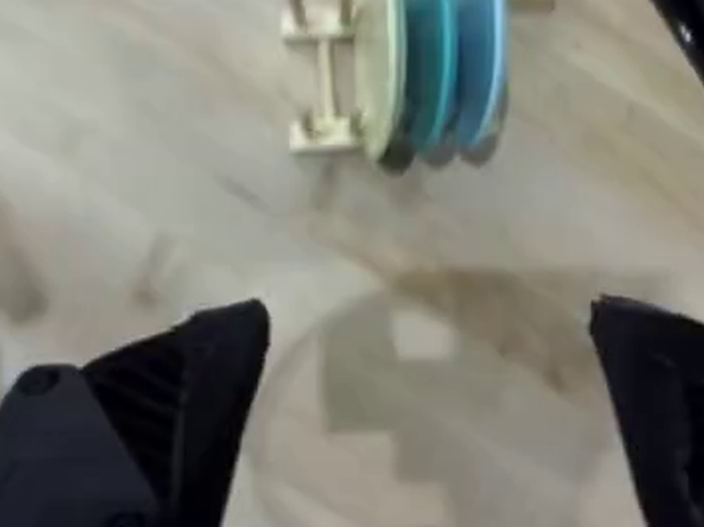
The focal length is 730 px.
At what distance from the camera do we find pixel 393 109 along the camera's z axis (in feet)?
1.191

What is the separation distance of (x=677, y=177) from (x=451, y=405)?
203mm

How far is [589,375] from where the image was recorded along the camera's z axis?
437mm

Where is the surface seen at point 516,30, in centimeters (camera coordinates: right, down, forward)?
(10.4, -14.7, 44.9)

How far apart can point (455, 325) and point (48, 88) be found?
0.283 meters

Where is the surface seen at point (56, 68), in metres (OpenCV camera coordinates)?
(-0.175, -0.117, 0.455)

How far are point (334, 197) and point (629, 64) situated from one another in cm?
20.6

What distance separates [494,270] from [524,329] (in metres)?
0.041

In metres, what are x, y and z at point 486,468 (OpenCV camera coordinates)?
(0.083, 0.126, 0.437)

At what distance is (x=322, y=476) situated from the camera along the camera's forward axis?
17.30 inches

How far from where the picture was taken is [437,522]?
0.436 m

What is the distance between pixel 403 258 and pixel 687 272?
17.9cm

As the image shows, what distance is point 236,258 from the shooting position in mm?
447

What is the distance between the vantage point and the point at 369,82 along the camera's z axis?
15.92 inches

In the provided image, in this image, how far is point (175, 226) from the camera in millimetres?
448

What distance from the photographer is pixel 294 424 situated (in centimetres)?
44.1

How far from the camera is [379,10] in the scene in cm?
35.6

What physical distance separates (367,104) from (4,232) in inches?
8.98
